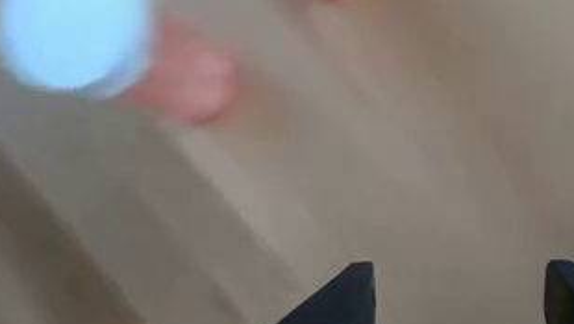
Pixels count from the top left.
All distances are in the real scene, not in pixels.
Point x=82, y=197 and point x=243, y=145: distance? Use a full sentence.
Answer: The 3D distance between point x=82, y=197 and point x=243, y=145 comes to 0.200 m.
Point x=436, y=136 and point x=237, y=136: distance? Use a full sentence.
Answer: The 3D distance between point x=436, y=136 and point x=237, y=136 comes to 0.056 m.
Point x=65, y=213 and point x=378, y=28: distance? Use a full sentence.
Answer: The 3D distance between point x=65, y=213 and point x=378, y=28 comes to 0.241 m.
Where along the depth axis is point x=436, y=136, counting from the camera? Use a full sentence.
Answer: Seen from the camera, point x=436, y=136 lies at a depth of 0.161 m.
